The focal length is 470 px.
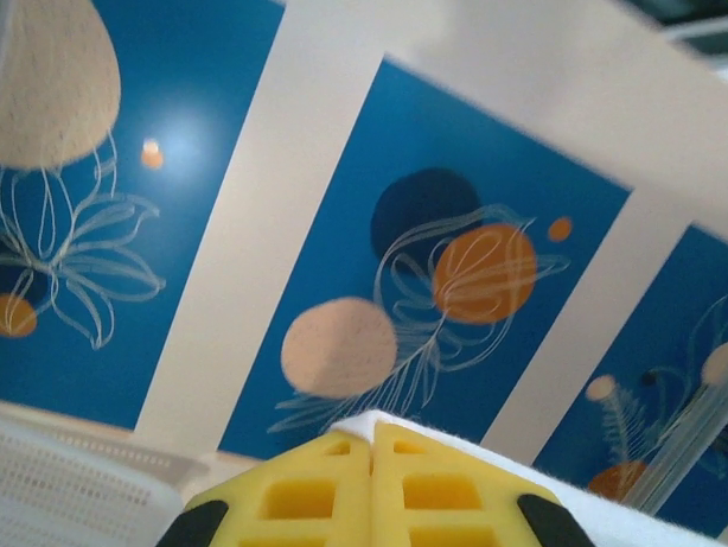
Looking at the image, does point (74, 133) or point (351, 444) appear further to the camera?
point (74, 133)

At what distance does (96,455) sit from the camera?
2.152 ft

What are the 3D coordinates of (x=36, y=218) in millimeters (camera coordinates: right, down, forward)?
(-392, -65, 554)

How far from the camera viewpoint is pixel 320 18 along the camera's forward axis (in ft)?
1.73

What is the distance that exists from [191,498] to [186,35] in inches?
26.26

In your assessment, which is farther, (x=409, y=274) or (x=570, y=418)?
(x=570, y=418)

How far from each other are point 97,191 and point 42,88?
4.73 inches

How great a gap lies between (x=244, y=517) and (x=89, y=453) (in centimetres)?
72.0

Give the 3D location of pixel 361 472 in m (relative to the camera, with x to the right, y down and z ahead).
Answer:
(0.000, 0.031, 0.071)

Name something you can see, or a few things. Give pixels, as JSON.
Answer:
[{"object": "mesh basket", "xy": [56, 489]}]

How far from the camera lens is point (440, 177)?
618 mm

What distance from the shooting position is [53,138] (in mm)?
527

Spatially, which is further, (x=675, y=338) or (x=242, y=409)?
(x=675, y=338)

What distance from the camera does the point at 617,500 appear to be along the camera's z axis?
91.5cm

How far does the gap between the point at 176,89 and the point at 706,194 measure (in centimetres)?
75.7

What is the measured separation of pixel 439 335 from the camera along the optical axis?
27.79 inches

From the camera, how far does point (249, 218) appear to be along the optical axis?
23.46 inches

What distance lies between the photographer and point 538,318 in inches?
28.57
